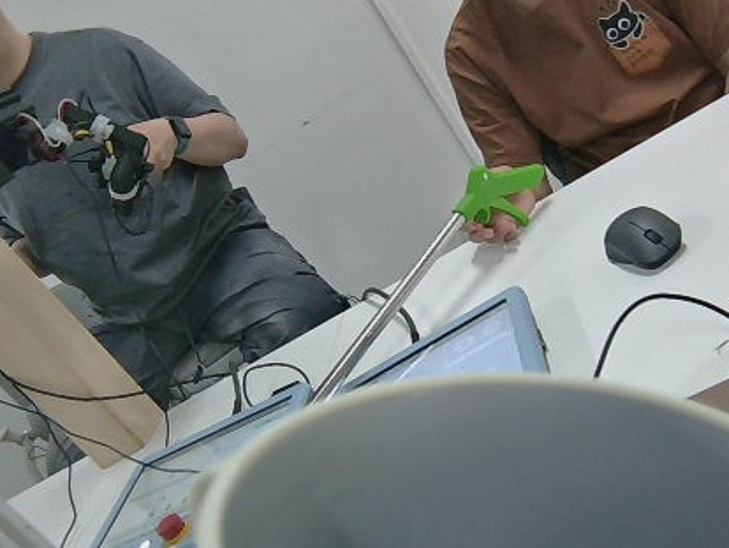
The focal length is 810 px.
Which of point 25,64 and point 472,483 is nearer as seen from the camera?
point 472,483

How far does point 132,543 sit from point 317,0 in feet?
5.516

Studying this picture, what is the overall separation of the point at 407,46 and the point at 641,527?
2259 millimetres

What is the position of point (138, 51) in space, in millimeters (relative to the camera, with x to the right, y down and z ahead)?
(-435, -428, 1639)

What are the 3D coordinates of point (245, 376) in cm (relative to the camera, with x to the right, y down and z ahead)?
(-18.1, 15.7, 126.6)

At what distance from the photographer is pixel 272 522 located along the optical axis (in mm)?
120

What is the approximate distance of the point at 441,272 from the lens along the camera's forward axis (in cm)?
115.2

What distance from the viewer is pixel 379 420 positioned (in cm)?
13.4

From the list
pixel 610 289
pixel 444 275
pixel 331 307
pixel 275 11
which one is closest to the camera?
pixel 610 289

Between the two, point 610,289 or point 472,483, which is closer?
point 472,483

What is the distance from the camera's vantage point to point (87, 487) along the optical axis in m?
1.305

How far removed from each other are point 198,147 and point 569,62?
70.1 centimetres

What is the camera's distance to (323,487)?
0.128 m

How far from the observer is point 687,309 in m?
0.724

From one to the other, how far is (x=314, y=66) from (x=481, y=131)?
40.96 inches

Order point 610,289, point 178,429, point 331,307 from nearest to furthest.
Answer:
1. point 610,289
2. point 178,429
3. point 331,307

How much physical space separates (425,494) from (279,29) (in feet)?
7.491

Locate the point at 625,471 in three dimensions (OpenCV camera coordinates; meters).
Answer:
(0.043, 0.033, 0.131)

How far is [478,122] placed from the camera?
1.402 m

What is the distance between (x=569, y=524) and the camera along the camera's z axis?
0.135m

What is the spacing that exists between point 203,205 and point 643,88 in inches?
33.47

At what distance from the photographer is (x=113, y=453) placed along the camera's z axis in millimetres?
1298

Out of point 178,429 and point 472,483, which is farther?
point 178,429
